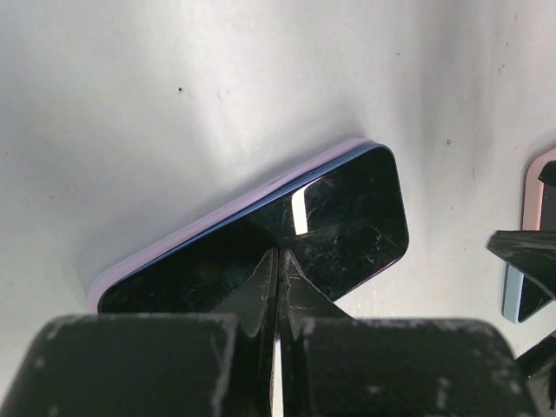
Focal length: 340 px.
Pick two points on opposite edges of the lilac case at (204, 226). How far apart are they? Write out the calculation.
Real size ~ 13.3 cm
Endpoints: (88, 298), (347, 139)
Apparent size = sqrt((347 - 88)**2 + (298 - 139)**2) = 304 px
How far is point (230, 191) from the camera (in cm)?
14.7
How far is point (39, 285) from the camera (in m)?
0.122
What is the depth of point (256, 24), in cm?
13.4
